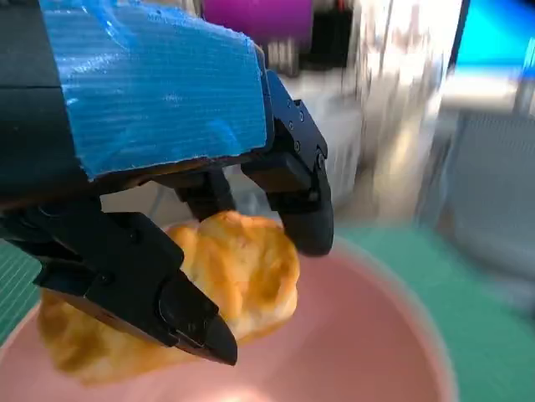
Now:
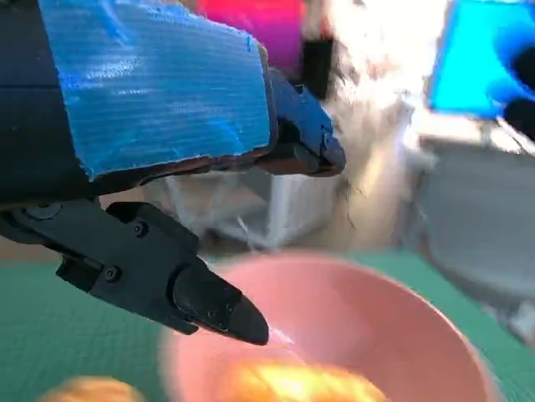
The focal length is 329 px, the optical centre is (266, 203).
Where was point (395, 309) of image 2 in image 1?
[356, 293]
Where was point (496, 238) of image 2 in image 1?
[534, 210]
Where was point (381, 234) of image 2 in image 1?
[407, 211]
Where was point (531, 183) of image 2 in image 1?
out of view
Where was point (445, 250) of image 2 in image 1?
[472, 225]
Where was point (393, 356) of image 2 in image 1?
[351, 352]
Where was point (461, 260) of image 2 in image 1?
[492, 236]
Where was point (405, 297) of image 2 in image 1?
[367, 278]
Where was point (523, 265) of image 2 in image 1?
out of view
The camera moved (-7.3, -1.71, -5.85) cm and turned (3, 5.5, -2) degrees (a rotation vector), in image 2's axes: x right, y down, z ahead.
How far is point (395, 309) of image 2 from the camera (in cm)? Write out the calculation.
In image 1: (356, 293)
Lens distortion: small
Corrected for the turn = (356, 293) rotated by (-3, -5.5, 2) degrees = (321, 312)
Parallax in x = 321 - 395 = -74 px
Pixels from centre = 321 - 266 = 55 px
Depth = (focal length · move right - pixels from centre · move ahead) / parallax = (329 · (-7.3) - 55 · (-5.85)) / (-74) = (-2401.7 - (-321.75)) / (-74) = -2079.95 / (-74) = 28.1 cm
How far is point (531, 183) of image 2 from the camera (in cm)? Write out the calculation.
In image 1: out of view, so can't triangulate
Depth by eye ≈ 88.0 cm
